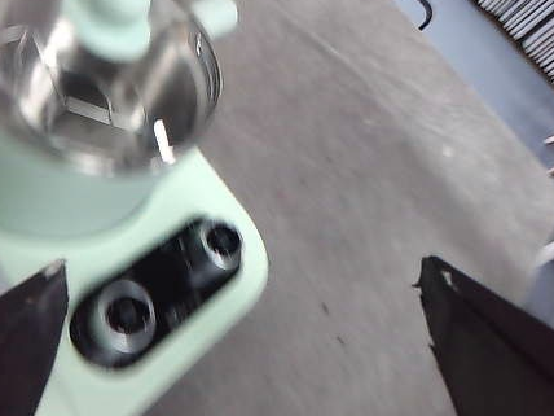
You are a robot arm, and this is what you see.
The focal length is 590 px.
Query: The steamer at 3,174: still ahead of the fingertips after they advance 10 cm in the direction they face? (Y/N)
Result: Y
Query: In the left-right direction, how far is the steamer at 3,174 from the fingers? Tell me briefly.
Result: 12.2 cm to the left or so.
